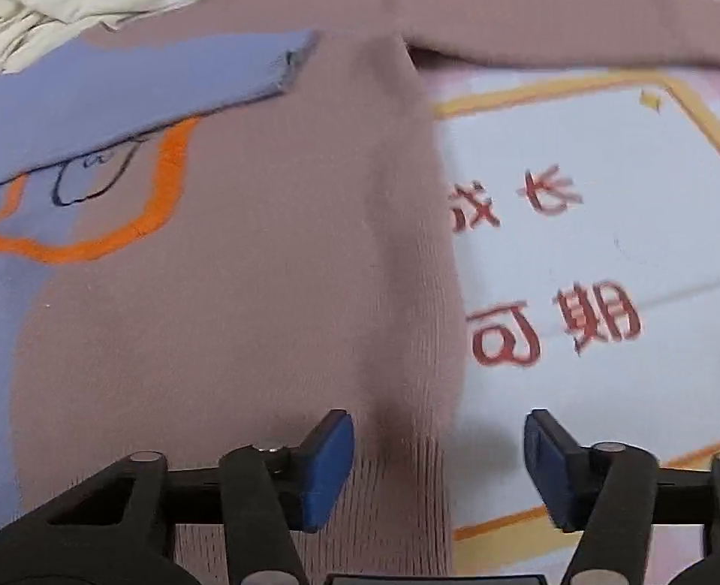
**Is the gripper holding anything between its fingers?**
No, there is nothing gripped between its fingers.

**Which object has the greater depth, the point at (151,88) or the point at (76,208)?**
point at (151,88)

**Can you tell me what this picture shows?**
A mauve and periwinkle-blue knit garment with an orange design lies over a white surface printed with red Chinese characters, with a two-fingered gripper in the foreground.

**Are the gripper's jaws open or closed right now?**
The jaws are open, with a wide gap between them.

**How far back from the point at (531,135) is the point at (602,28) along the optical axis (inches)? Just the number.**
1.7

